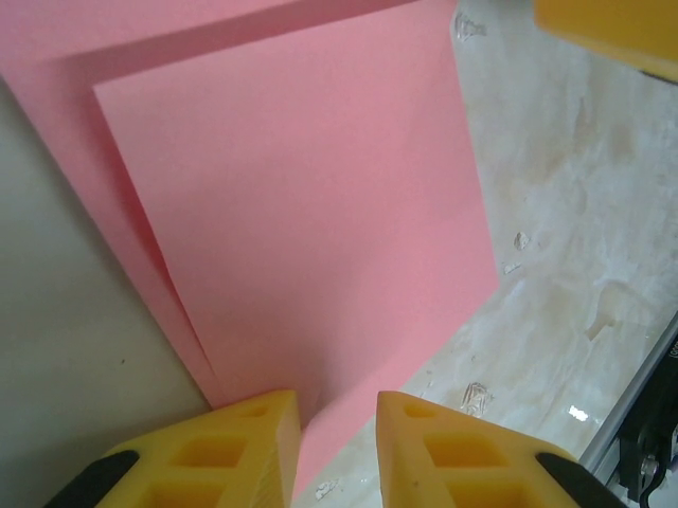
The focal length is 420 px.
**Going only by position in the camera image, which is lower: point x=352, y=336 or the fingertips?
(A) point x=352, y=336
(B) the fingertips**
(B)

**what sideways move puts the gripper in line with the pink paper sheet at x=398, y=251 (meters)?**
right by 0.016m

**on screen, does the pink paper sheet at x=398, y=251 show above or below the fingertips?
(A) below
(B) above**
(B)

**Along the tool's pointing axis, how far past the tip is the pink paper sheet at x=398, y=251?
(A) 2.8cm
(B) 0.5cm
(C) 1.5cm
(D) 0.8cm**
(A)

